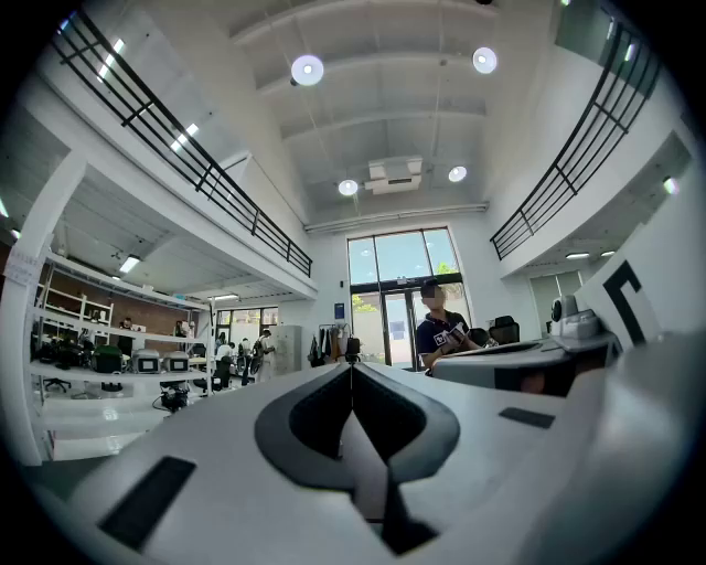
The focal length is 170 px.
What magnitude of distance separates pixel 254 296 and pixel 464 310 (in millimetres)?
6726

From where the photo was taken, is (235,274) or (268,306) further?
(268,306)

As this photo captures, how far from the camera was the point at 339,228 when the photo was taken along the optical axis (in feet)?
17.902

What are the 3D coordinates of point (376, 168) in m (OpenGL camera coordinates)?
(0.647, 3.030, -4.011)

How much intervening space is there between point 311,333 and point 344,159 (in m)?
5.216

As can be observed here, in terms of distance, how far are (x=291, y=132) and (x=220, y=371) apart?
20.209 ft

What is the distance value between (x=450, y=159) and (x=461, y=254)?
2.977m

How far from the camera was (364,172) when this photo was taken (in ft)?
15.006

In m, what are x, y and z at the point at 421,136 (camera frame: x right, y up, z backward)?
(1.860, 3.871, -3.472)

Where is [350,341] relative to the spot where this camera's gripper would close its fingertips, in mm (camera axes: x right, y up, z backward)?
(-78, -1564, -4066)

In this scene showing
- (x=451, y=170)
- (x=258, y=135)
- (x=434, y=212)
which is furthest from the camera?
(x=434, y=212)

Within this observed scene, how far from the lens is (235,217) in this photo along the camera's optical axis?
245.5cm

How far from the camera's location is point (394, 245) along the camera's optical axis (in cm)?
541.4

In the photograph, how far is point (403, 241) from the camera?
5415 millimetres

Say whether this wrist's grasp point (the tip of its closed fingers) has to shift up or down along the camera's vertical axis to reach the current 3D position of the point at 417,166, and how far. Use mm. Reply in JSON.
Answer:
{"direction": "up", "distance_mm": 3178}

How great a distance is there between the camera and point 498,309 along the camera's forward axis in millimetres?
3994

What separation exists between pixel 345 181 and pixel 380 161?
1076 millimetres

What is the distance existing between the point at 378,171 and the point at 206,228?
4.238 m

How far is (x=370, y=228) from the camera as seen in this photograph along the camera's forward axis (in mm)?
5555

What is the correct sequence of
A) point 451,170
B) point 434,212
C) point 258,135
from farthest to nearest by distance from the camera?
point 434,212 > point 451,170 > point 258,135

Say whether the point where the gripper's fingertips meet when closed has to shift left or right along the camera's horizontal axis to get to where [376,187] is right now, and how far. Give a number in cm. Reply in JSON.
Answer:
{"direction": "right", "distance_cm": 70.3}

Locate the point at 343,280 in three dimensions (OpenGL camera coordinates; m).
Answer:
(-0.290, -0.040, -5.165)

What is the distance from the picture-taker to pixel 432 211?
4.991m

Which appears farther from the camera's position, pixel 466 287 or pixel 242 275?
pixel 466 287

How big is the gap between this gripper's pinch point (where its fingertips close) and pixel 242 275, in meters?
4.209

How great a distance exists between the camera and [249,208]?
112.77 inches
